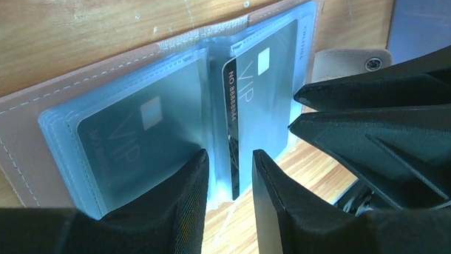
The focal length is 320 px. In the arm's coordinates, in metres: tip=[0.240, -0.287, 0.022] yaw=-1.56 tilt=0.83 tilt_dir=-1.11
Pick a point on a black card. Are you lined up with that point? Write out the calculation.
Black card: pixel (230, 112)
Where the gripper would land if lowered straight down: (228, 154)
Gap right in the image ≈ 0.001 m
Gap up in the image ≈ 0.022 m
Image right, in the arm's axes = (cos(yaw), sin(yaw)) = (cos(-1.56), sin(-1.56)) = (0.011, -1.000)
Image up, in the arm's axes = (-sin(yaw), cos(yaw)) = (1.000, 0.011)
Move = gap right × image right + gap up × image up = 0.001 × (0.011, -1.000) + 0.022 × (1.000, 0.011) = (0.022, -0.001) m
New position = tip + move = (0.240, -0.287) + (0.022, -0.001) = (0.262, -0.288) m
Distance to move = √(0.022² + (-0.001)²) = 0.022 m
Lined up (within 0.02 m)? 0.022 ≥ 0.02, so no
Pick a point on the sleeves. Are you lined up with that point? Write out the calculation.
Sleeves: pixel (126, 137)
Where the gripper would land if lowered straight down: (228, 154)
Gap right in the image ≈ -0.046 m
Gap up in the image ≈ 0.029 m
Image right, in the arm's axes = (cos(yaw), sin(yaw)) = (cos(-1.56), sin(-1.56)) = (0.011, -1.000)
Image up, in the arm's axes = (-sin(yaw), cos(yaw)) = (1.000, 0.011)
Move = gap right × image right + gap up × image up = -0.046 × (0.011, -1.000) + 0.029 × (1.000, 0.011) = (0.028, 0.046) m
New position = tip + move = (0.240, -0.287) + (0.028, 0.046) = (0.268, -0.241) m
Distance to move = √(0.028² + 0.046²) = 0.054 m
Lined up (within 0.02 m)? 0.054 ≥ 0.02, so no
